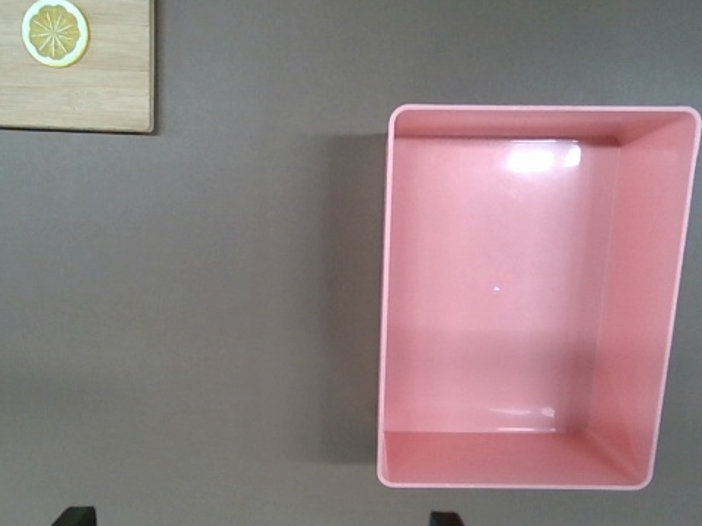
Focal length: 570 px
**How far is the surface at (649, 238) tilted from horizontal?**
85 degrees

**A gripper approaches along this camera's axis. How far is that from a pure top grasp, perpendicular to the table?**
7 degrees

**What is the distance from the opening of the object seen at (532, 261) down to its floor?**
89 mm

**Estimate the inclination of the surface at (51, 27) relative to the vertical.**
90 degrees

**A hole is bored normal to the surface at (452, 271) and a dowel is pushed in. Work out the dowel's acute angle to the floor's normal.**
0 degrees

